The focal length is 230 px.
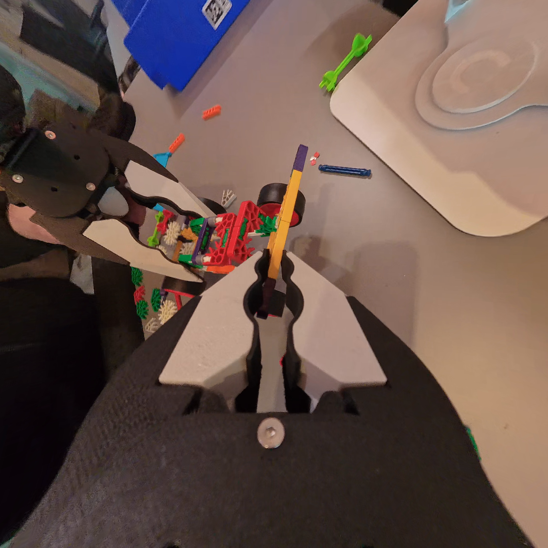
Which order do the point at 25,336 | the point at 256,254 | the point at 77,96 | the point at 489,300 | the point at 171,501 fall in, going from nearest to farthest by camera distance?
1. the point at 171,501
2. the point at 256,254
3. the point at 489,300
4. the point at 25,336
5. the point at 77,96

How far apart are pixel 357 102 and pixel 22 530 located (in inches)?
12.81

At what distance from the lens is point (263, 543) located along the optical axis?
3.6cm

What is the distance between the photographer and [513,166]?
166 mm

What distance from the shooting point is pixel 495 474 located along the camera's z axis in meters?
0.147

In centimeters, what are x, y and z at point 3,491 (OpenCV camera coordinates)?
(-29.5, 23.7, 25.1)

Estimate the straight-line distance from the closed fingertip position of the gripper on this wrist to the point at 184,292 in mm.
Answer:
127

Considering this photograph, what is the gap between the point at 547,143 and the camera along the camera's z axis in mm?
158

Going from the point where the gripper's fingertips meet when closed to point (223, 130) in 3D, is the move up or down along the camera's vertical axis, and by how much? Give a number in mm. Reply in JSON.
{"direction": "up", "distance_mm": 204}

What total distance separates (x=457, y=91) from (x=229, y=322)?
0.255m

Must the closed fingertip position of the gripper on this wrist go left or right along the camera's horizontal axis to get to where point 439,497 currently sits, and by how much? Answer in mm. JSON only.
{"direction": "right", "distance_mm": 29}

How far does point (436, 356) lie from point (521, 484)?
8.0 centimetres

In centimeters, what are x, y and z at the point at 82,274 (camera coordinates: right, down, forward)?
(-198.6, 1.0, 238.6)

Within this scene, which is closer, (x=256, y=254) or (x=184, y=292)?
(x=256, y=254)

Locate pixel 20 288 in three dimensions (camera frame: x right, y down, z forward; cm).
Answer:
(-40.8, 2.3, 37.0)

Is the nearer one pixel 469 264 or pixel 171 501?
pixel 171 501

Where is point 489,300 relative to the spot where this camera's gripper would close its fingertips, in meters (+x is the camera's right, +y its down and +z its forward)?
(0.152, 0.034, 0.011)

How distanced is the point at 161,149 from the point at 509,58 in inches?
18.94

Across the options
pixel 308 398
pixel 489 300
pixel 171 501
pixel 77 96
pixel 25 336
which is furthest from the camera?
pixel 77 96

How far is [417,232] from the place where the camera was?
7.61 inches

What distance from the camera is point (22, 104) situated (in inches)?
5.02

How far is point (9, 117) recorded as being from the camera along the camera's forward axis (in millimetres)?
119

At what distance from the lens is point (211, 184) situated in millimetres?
345

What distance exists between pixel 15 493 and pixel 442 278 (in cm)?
49.5

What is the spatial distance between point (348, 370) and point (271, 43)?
443 millimetres

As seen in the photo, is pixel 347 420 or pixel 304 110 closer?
pixel 347 420

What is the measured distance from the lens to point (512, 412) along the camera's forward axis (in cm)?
14.8
